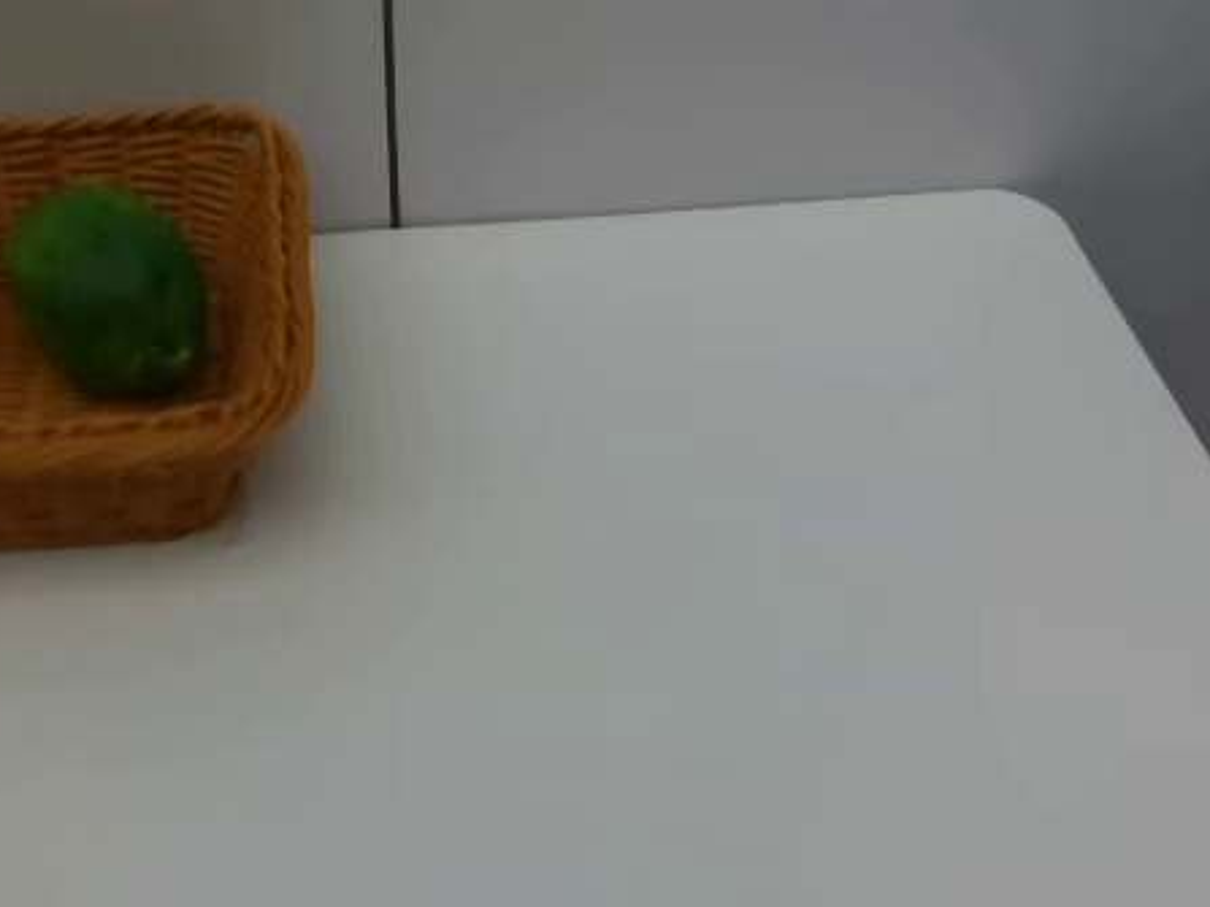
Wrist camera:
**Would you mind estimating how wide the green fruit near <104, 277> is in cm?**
6.2 centimeters.

